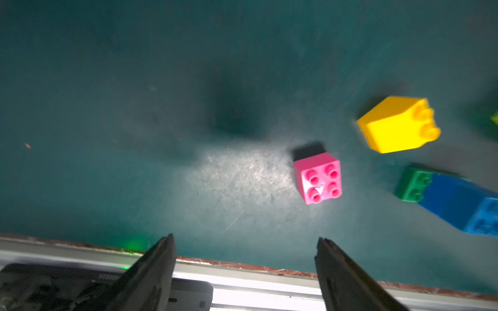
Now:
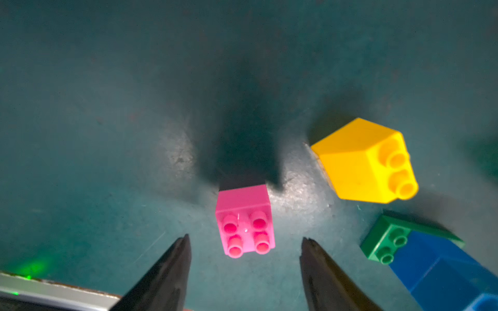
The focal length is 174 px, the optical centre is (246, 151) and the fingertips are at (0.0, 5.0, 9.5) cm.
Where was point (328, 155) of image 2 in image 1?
[374, 122]
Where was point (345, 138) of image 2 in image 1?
[385, 108]
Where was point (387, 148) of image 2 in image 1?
[418, 108]
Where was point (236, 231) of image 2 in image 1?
[317, 182]
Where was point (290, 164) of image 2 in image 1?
[342, 136]
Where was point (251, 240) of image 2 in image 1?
[327, 188]
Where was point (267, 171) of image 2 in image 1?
[326, 143]
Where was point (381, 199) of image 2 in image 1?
[414, 145]
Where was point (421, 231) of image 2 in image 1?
[439, 174]
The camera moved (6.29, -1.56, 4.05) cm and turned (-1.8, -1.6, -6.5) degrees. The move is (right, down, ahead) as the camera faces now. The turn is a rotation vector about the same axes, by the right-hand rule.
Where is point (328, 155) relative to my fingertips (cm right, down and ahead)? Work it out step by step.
In image 1: (374, 122)
Lens distortion: small
With the camera's turn undone = (374, 122) rotated by (1.8, 1.6, 6.5) degrees = (385, 131)
Shift in x = 385 − 328 = 57 px
Pixels from centre = 385 − 246 = 139 px
Depth = (focal length × move right − pixels from centre × move ahead) / shift = (174 × 6.29 − 139 × 4.05) / 57 = (1094.46 − 562.95) / 57 = 531.51 / 57 = 9.3 cm
Right of the camera = (x − centre x) × depth / focal length = (328 − 246) × 9.3 / 174 = 4.4 cm
Down from the camera = (y − centre y) × depth / focal length = (155 − 151) × 9.3 / 174 = 0.2 cm
From the fingertips = (right, down, depth) − fingertips = (4.4, 0.2, 9.3) − (0.0, 5.0, 9.5) = (4.4, -4.8, -0.2) cm
If I closed now, would that point be between the fingertips? no
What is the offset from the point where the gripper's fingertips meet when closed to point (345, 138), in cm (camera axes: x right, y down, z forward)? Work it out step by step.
In image 1: (385, 108)
Lens distortion: small
With the camera's turn undone = (385, 108) rotated by (1.8, 1.6, 6.5) degrees = (399, 118)
Shift in x = 399 − 345 = 54 px
Pixels from centre = 399 − 246 = 153 px
Depth = (focal length × move right − pixels from centre × move ahead) / shift = (174 × 6.29 − 153 × 4.05) / 54 = (1094.46 − 619.65) / 54 = 474.81 / 54 = 8.8 cm
Right of the camera = (x − centre x) × depth / focal length = (345 − 246) × 8.8 / 174 = 5.0 cm
Down from the camera = (y − centre y) × depth / focal length = (138 − 151) × 8.8 / 174 = -0.7 cm
From the fingertips = (right, down, depth) − fingertips = (5.0, -0.7, 8.8) − (0.0, 5.0, 9.5) = (5.0, -5.7, -0.7) cm
If I closed now, would that point be between the fingertips? no
